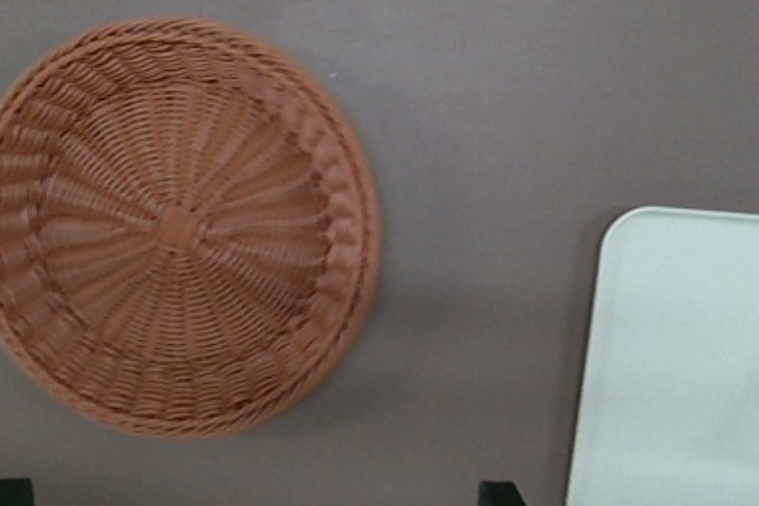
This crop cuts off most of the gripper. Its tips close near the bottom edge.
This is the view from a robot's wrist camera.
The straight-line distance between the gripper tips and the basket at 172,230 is 16.3 inches.
